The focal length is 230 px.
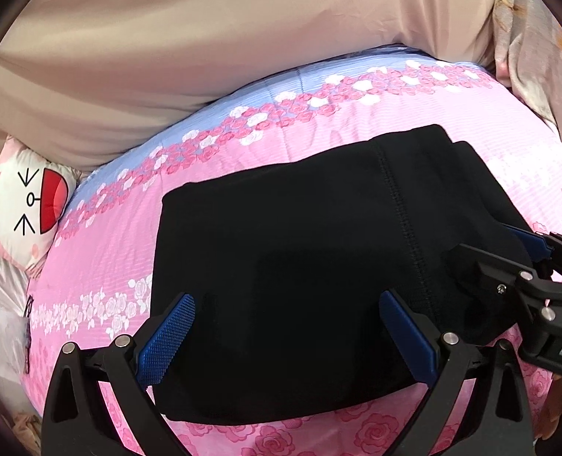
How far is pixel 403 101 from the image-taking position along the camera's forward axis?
0.908ft

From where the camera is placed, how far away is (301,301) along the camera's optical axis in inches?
5.28

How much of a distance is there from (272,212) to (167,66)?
1.182ft

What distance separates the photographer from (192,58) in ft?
0.959

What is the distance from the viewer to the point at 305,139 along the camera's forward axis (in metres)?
0.279

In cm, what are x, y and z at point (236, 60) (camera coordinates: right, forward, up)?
(-8.3, 32.7, 30.5)

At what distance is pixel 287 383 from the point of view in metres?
0.111

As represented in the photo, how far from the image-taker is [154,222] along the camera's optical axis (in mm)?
276

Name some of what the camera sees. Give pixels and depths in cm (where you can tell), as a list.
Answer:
- pink rose bedspread (397, 108): 27.2 cm
- black pants (305, 251): 14.9 cm
- floral cloth (538, 52)
- beige curtain (213, 60): 31.1 cm

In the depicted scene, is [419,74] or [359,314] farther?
[419,74]

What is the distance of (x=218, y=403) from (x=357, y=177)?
189 mm

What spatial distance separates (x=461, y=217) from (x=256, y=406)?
18.5cm

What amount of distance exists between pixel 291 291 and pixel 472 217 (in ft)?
0.458

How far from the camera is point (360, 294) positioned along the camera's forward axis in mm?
124

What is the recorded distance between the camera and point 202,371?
125 mm

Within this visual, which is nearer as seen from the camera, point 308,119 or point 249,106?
point 308,119

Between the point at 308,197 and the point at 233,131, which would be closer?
the point at 308,197

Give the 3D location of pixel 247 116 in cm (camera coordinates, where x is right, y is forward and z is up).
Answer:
(-6.1, 36.8, 19.9)
